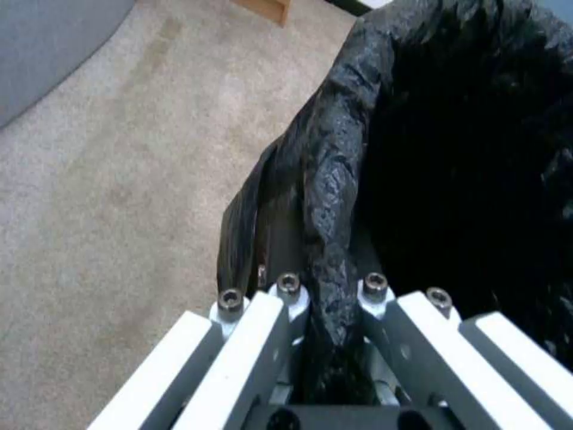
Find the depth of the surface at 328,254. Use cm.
Maybe 9.9cm.
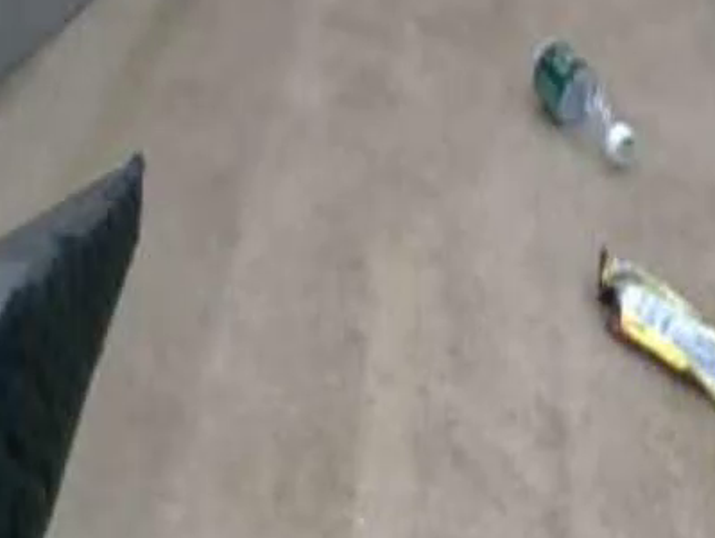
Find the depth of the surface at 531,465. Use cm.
Maybe 68.6cm.
